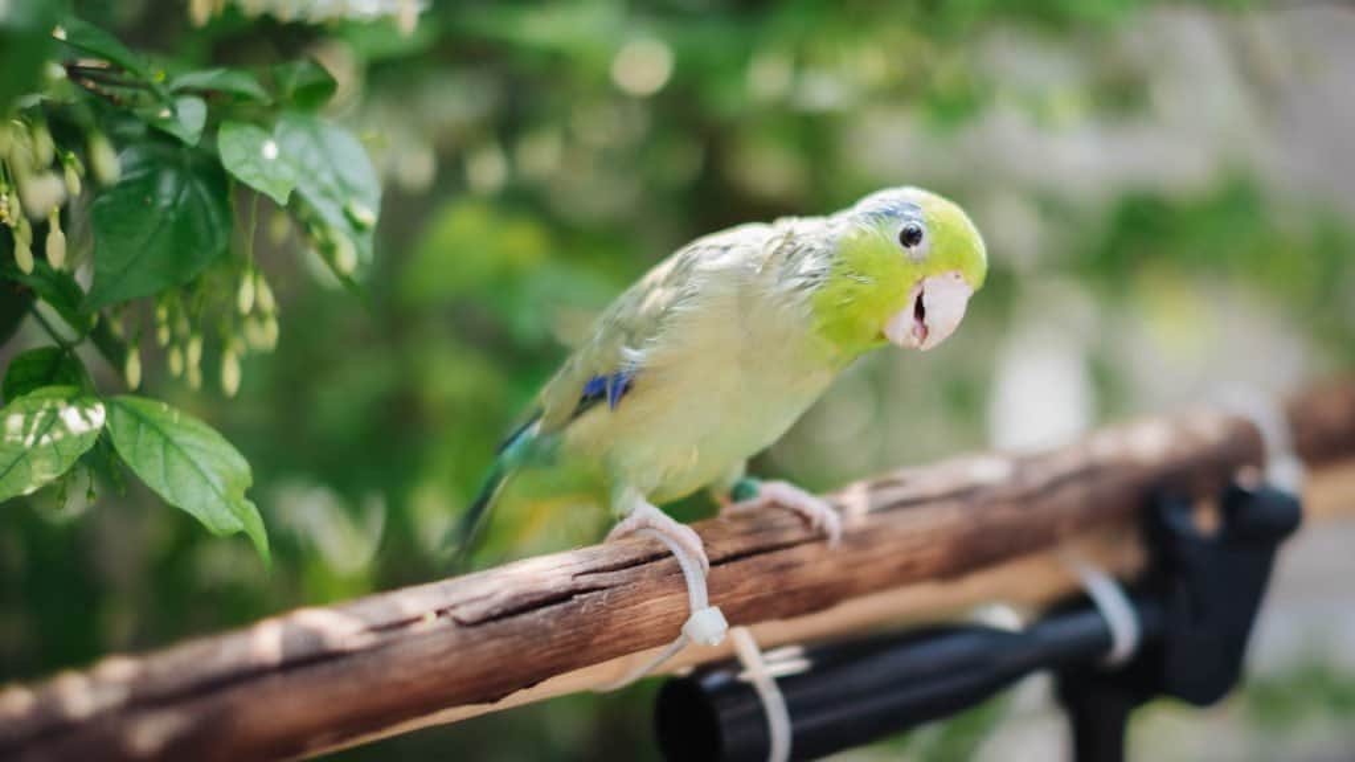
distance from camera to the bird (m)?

~0.329 m

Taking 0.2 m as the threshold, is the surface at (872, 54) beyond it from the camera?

yep

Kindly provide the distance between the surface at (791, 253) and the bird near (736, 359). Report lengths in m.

~0.023 m

